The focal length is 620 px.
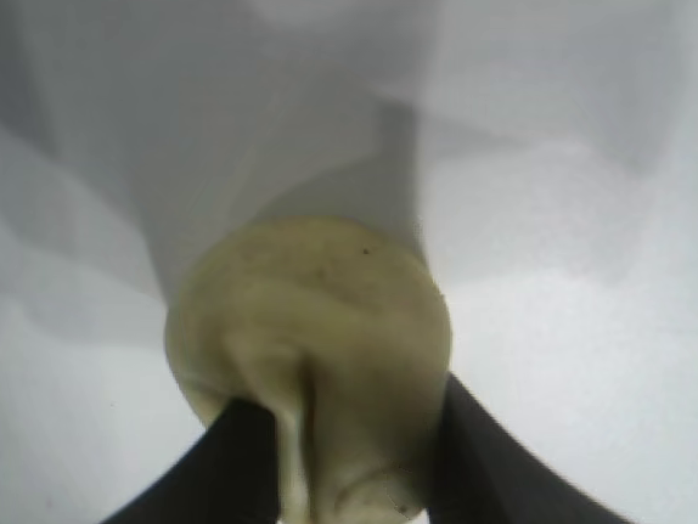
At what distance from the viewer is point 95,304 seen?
0.132m

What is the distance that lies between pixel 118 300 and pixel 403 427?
6.6cm

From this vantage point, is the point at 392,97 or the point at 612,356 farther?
the point at 612,356

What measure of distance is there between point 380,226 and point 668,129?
54 millimetres

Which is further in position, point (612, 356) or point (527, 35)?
point (612, 356)

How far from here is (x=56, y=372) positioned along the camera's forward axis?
0.141 m

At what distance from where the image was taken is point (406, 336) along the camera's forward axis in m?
0.109

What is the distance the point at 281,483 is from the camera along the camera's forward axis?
4.29 inches

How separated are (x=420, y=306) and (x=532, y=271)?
28mm

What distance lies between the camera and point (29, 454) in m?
0.153

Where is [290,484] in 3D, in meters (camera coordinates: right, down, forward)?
(-0.010, 0.039, 0.109)

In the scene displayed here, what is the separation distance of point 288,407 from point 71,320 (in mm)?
59

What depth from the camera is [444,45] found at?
0.106 meters

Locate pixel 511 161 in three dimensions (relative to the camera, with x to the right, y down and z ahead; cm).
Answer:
(3.0, -1.9, 11.6)

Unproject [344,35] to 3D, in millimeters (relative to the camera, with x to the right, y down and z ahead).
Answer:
(-1, -38, 105)

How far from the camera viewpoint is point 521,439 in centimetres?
9.2

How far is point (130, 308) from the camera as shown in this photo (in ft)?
0.434

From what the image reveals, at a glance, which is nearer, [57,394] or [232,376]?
[232,376]

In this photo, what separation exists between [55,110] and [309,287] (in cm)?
5.6

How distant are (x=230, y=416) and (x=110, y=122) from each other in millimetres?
57

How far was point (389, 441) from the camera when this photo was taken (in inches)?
4.16
